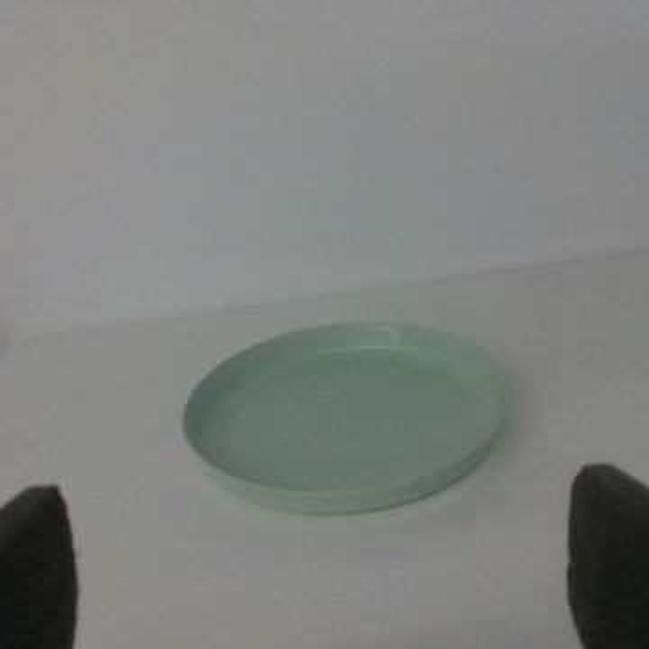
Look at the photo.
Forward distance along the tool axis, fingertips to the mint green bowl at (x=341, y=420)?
about 30.9 cm

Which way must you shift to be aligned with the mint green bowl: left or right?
right

